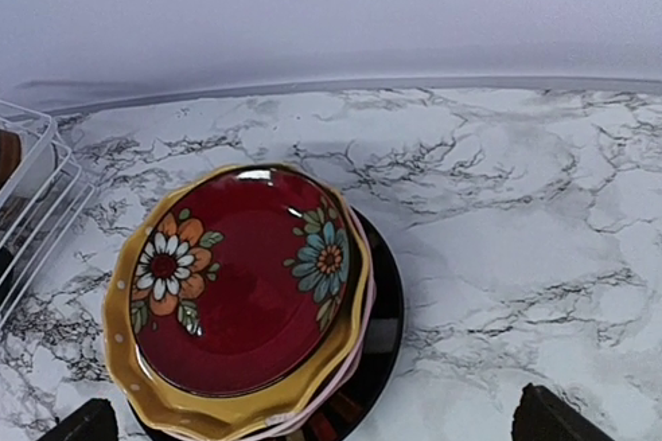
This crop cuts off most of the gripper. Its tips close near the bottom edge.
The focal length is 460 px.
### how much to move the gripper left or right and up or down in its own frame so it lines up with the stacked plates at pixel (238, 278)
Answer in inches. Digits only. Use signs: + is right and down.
-1.8, 3.7

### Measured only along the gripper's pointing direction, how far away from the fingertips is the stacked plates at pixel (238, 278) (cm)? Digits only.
17.8

